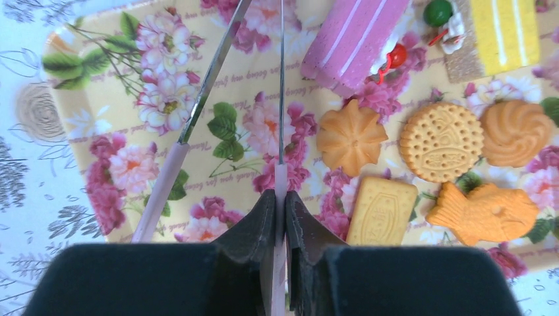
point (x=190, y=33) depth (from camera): 16.4 centimetres
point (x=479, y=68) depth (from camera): 14.5 centimetres
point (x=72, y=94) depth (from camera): 16.5 centimetres
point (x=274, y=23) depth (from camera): 16.4 centimetres
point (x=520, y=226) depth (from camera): 17.0 centimetres
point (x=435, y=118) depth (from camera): 16.2 centimetres
